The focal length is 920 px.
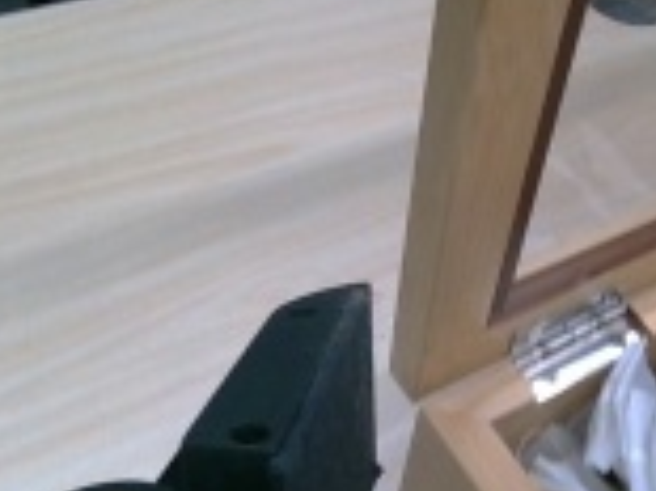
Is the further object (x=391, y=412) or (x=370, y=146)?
(x=370, y=146)

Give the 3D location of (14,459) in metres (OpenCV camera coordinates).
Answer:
(-0.089, 0.063, 0.285)

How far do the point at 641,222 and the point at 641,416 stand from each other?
51mm

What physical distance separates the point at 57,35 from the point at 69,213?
0.098 meters

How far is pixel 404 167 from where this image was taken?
0.371m

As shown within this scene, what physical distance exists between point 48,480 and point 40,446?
12 millimetres

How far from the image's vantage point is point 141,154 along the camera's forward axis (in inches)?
14.48

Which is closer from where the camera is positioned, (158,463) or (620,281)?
(620,281)

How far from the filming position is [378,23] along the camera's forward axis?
0.431 meters

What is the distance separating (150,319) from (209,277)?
0.025 metres

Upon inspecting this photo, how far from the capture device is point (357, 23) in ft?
1.410

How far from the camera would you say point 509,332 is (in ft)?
0.721

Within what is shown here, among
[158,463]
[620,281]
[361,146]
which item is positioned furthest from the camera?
[361,146]

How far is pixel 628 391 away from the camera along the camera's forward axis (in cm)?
21.9

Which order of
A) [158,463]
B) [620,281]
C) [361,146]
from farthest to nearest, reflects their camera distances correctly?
[361,146] → [158,463] → [620,281]

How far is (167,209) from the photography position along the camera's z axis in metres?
0.350

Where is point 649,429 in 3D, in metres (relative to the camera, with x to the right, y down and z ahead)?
(0.079, 0.045, 0.214)

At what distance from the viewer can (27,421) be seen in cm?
29.3

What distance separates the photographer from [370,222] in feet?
1.152

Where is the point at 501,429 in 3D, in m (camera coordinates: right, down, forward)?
(0.042, 0.044, 0.216)

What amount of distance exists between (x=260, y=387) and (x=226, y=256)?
25.4 centimetres

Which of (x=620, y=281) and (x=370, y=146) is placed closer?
(x=620, y=281)
